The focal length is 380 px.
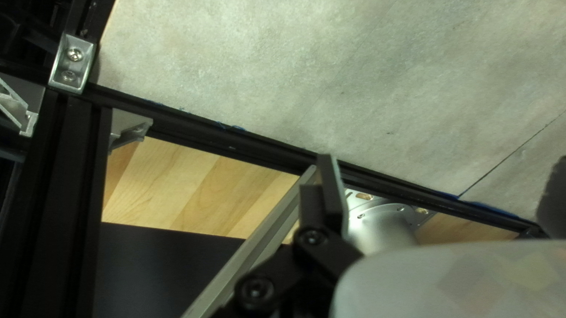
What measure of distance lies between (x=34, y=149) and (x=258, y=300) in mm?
170

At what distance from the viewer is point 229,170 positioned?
376mm

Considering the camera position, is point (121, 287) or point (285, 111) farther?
point (121, 287)

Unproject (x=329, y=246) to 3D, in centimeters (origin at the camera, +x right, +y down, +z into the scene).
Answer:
(1.3, 2.4, 10.2)

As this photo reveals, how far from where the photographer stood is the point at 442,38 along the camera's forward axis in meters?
0.32

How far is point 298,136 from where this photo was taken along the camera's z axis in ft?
1.17

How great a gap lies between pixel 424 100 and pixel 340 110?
0.287ft

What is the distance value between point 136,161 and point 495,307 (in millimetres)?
319

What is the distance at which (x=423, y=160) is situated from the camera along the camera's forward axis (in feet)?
1.45

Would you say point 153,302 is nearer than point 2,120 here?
No

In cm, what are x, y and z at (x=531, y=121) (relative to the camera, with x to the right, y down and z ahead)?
(29.4, -4.4, 44.3)

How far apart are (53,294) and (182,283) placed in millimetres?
376

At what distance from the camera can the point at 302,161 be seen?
0.36 m

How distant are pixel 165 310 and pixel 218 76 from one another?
34.3 centimetres

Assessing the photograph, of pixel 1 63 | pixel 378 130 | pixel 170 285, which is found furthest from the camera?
pixel 170 285

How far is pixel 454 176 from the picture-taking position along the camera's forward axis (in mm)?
486

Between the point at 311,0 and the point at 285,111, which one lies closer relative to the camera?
the point at 311,0

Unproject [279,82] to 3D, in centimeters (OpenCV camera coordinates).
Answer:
(-0.3, -6.3, 30.5)

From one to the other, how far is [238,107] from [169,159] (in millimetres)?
86

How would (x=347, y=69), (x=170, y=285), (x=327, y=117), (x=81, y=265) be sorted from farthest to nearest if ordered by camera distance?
(x=170, y=285) > (x=327, y=117) > (x=347, y=69) > (x=81, y=265)

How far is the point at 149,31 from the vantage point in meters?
0.25

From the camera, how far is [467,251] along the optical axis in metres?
0.08

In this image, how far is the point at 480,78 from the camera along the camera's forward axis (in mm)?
365
